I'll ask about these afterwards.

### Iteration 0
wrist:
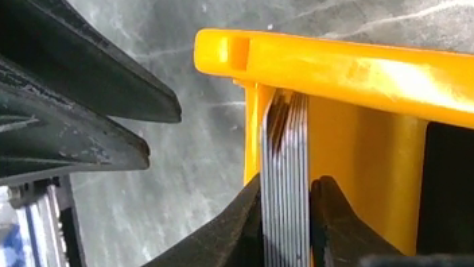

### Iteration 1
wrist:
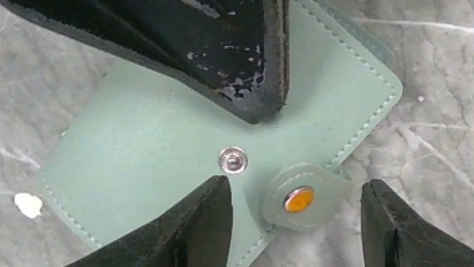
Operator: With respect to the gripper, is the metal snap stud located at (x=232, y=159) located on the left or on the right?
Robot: To line up with the metal snap stud located at (x=232, y=159), the gripper must shift left.
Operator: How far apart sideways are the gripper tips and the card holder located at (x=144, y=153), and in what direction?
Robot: The left-right offset of the card holder located at (x=144, y=153) with respect to the end effector is 5.0cm left.
